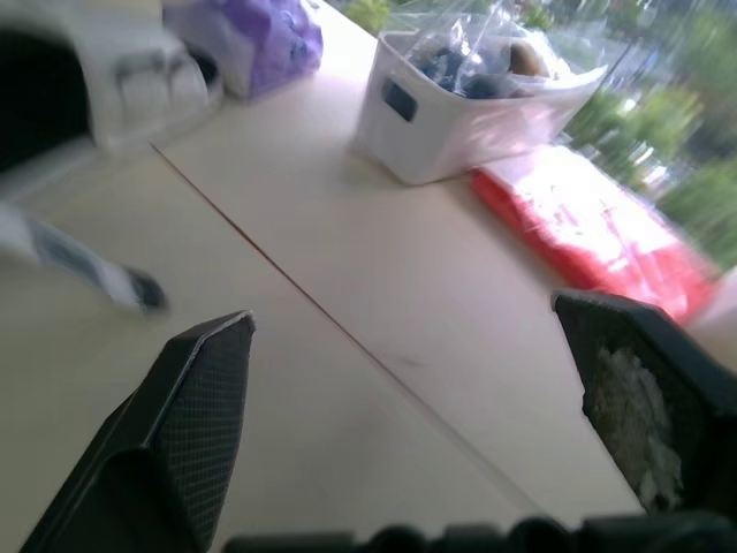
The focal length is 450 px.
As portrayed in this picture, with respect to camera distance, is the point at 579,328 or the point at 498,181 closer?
the point at 579,328

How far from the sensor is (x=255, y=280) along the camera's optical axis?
246mm

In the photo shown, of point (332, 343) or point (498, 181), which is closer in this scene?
point (332, 343)

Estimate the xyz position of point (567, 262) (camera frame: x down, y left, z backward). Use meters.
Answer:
(-0.016, -0.162, -0.369)

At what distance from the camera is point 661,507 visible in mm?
63

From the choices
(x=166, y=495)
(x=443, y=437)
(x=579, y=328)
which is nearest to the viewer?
(x=166, y=495)

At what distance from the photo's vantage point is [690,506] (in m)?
0.06

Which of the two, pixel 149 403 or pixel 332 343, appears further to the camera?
pixel 332 343

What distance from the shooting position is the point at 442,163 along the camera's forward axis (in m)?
0.34

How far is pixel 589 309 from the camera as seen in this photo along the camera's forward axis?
85mm

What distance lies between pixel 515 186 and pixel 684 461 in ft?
1.16

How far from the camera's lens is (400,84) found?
1.025 ft

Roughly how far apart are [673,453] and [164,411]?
72 mm

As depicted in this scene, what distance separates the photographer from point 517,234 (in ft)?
1.27

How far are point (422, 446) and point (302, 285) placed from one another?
10.9 centimetres

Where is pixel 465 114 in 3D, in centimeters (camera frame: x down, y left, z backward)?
(-11.3, -6.4, -30.0)

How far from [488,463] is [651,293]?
25.7 cm

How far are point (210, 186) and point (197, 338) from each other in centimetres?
21.5

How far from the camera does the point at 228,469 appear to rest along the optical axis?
80mm

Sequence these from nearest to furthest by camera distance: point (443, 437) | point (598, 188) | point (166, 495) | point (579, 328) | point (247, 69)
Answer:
point (166, 495) → point (579, 328) → point (443, 437) → point (247, 69) → point (598, 188)

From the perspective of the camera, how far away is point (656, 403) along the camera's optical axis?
6.5cm

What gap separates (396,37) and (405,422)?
0.27 m

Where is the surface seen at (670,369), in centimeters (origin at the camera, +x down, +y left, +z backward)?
(1.2, -4.3, -6.3)
